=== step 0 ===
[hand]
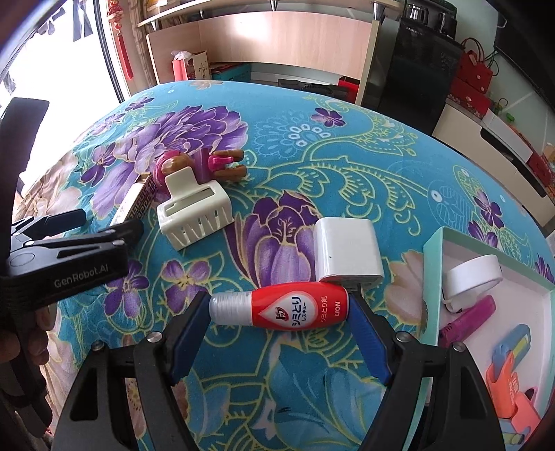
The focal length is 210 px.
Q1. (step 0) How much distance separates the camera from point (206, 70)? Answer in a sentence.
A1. The depth of point (206, 70) is 39.1 inches.

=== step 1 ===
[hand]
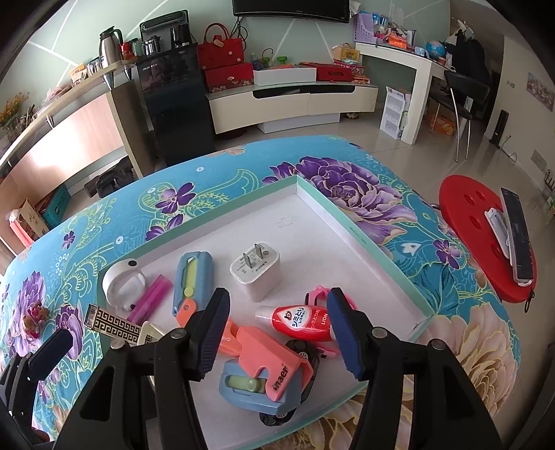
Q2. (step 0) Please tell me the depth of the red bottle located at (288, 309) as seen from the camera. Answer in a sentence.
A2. The camera sees the red bottle located at (288, 309) at a depth of 4.1 inches.

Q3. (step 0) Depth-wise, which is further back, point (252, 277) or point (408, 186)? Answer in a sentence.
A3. Between point (252, 277) and point (408, 186), the one lying at greater depth is point (408, 186).

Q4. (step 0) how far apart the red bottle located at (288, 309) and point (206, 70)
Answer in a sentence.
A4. The red bottle located at (288, 309) and point (206, 70) sit about 59.1 inches from each other.

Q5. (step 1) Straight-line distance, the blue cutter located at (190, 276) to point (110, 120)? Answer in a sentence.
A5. The actual distance between the blue cutter located at (190, 276) and point (110, 120) is close to 53.7 inches.

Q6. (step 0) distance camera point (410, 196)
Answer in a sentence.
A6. The camera is separated from point (410, 196) by 6.9 inches.

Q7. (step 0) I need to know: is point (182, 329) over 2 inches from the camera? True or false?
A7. True.

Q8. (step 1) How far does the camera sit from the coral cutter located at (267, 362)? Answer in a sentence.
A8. The range from the camera to the coral cutter located at (267, 362) is 4.7 inches.

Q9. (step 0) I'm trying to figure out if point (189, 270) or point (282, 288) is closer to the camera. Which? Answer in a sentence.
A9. Weighing point (189, 270) against point (282, 288) for camera distance, the nearer is point (282, 288).

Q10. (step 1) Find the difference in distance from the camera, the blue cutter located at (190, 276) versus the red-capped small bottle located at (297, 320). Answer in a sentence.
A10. The blue cutter located at (190, 276) sits deeper in the scene than the red-capped small bottle located at (297, 320), by 2.0 inches.

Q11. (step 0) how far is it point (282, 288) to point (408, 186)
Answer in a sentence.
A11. The vector from point (282, 288) to point (408, 186) has a length of 6.7 inches.

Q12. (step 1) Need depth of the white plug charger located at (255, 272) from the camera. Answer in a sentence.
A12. By my estimate, the white plug charger located at (255, 272) is 6.7 inches from the camera.

